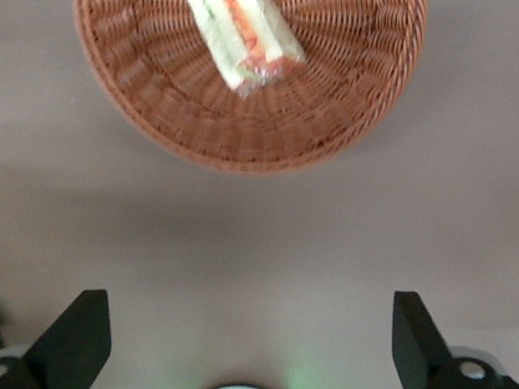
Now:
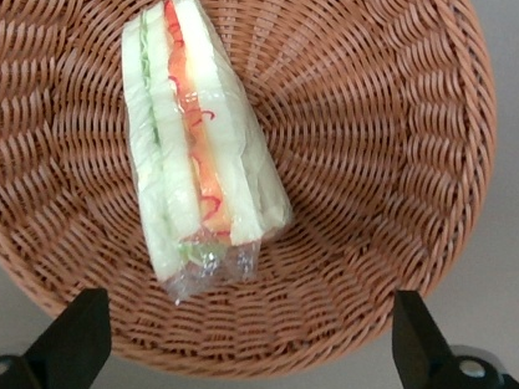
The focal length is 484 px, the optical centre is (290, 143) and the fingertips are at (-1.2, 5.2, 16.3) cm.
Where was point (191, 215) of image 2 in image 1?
[241, 49]
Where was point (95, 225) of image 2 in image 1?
[180, 93]
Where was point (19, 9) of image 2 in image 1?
out of view
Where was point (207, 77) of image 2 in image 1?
out of view
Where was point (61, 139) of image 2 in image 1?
[146, 40]
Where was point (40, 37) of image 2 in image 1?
out of view
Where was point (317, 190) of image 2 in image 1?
[320, 39]
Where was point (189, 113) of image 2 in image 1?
out of view
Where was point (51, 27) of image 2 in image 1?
out of view
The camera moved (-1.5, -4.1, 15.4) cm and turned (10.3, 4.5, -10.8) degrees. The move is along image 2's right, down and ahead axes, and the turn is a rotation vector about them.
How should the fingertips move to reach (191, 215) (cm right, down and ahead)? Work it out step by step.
Match in image 1: (241, 49)
Lens distortion: small
With the camera's turn undone = (241, 49) rotated by (-10.3, -4.5, 10.8) degrees = (214, 125)
Disparity in y = 125 - 215 = -90 px
Pixels from centre = 125 - 143 = -18 px
Depth = (focal length * move down - pixels from centre * move ahead) / disparity = (484 * (-4.1) - (-18) * 15.4) / (-90) = (-1984.4 - (-277.2)) / (-90) = -1707.2 / (-90) = 19.0 cm
Right of the camera = (x - centre x) * depth / focal length = (191 - 290) * 19.0 / 484 = -3.9 cm
Down from the camera = (y - centre y) * depth / focal length = (215 - 143) * 19.0 / 484 = 2.8 cm
From the fingertips = (right, down, depth) - fingertips = (-3.9, 2.8, 19.0) - (-1.2, 5.2, 16.3) = (-2.7, -2.4, 2.7) cm
Would closing now pinch that exact spot? no
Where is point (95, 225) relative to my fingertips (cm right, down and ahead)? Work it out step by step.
Match in image 1: (180, 93)
Lens distortion: small
With the camera's turn undone = (180, 93) rotated by (-10.3, -4.5, 10.8) degrees = (144, 156)
Disparity in y = 156 - 225 = -69 px
Pixels from centre = 156 - 143 = 13 px
Depth = (focal length * move down - pixels from centre * move ahead) / disparity = (484 * (-4.1) - 13 * 15.4) / (-69) = (-1984.4 - 200.2) / (-69) = -2184.6 / (-69) = 31.7 cm
Right of the camera = (x - centre x) * depth / focal length = (95 - 290) * 31.7 / 484 = -12.8 cm
Down from the camera = (y - centre y) * depth / focal length = (225 - 143) * 31.7 / 484 = 5.4 cm
From the fingertips = (right, down, depth) - fingertips = (-12.8, 5.4, 31.7) - (-1.2, 5.2, 16.3) = (-11.6, 0.2, 15.4) cm
Would closing now pinch that exact spot? no
